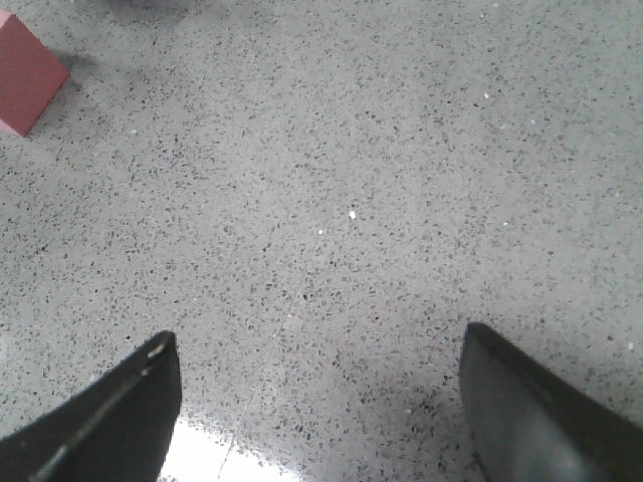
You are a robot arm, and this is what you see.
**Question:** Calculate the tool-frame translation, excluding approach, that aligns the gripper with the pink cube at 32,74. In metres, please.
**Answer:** 0.202 metres left and 0.050 metres up

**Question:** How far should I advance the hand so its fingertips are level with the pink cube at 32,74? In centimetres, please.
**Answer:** 26.1 centimetres

